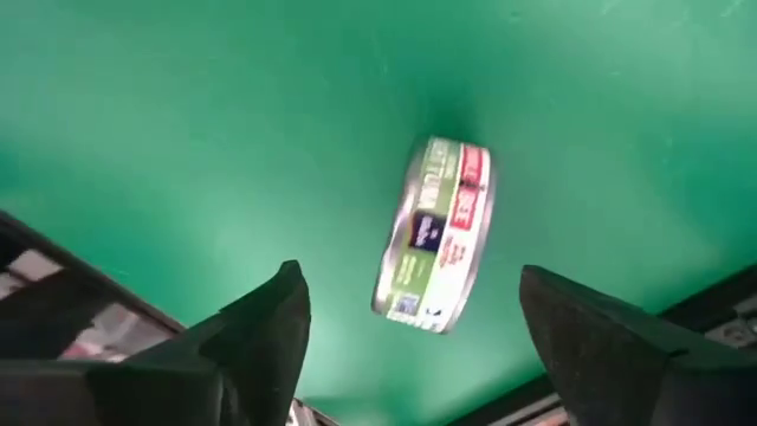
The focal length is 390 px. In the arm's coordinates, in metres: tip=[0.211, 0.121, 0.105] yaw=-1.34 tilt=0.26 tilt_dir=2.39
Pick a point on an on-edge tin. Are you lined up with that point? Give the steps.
On-edge tin: at (440, 230)
Going straight down, the gripper lands at: (431, 220)
Gap right in the image: about 0.003 m
Gap up in the image: about -0.003 m
Image right, in the arm's axes = (cos(yaw), sin(yaw)) = (cos(-1.34), sin(-1.34)) = (0.229, -0.973)
Image up, in the arm's axes = (-sin(yaw), cos(yaw)) = (0.973, 0.229)
Move = gap right * image right + gap up * image up = 0.003 * (0.229, -0.973) + (-0.003) * (0.973, 0.229) = (-0.002, -0.004) m
Target = tip + move = (0.211, 0.121) + (-0.002, -0.004) = (0.209, 0.117) m
Length of the move = sqrt((-0.002)^2 + (-0.004)^2) = 0.004 m
Lined up (within 0.02 m)? 0.004 < 0.02, so yes
